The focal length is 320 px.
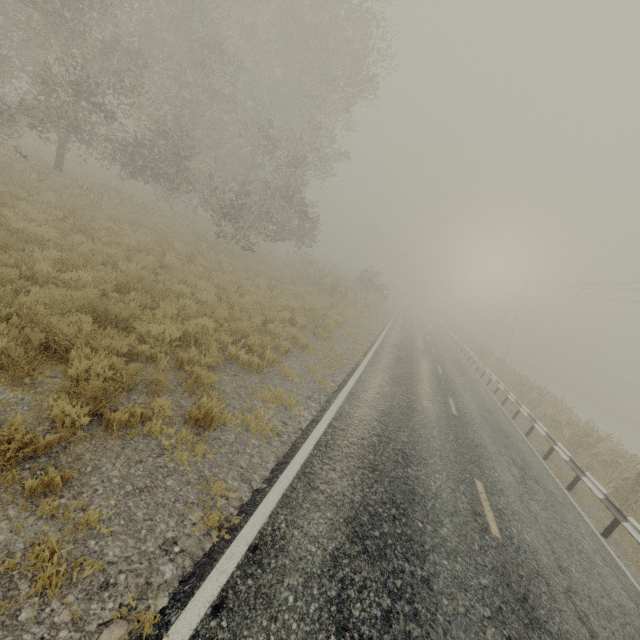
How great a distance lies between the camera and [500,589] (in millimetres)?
4551

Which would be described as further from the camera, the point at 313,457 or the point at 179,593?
the point at 313,457

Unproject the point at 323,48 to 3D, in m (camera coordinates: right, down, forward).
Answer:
(0.19, -15.09, 17.78)

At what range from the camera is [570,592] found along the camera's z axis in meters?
5.27

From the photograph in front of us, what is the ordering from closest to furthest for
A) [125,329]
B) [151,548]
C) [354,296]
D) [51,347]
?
[151,548] → [51,347] → [125,329] → [354,296]

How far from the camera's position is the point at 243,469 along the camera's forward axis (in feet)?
15.4

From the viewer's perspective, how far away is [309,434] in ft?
20.0

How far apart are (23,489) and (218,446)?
2.24 meters

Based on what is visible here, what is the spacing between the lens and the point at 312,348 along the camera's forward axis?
36.9ft

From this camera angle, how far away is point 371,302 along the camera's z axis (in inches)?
1176

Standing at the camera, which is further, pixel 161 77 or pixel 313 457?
pixel 161 77

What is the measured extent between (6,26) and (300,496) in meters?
25.3

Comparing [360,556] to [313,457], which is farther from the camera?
[313,457]

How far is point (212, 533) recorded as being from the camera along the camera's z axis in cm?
359

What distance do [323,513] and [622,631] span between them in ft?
17.3

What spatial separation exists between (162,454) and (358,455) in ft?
11.4

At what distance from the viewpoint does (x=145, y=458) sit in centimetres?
410

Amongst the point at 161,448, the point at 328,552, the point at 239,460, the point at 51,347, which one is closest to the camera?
the point at 328,552

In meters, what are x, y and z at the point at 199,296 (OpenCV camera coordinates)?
(-3.72, -0.73, 9.88)

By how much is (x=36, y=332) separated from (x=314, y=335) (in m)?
9.01

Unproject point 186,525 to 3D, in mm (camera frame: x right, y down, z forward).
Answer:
(-1489, 2293, 3570)

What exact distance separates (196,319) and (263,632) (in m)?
6.29
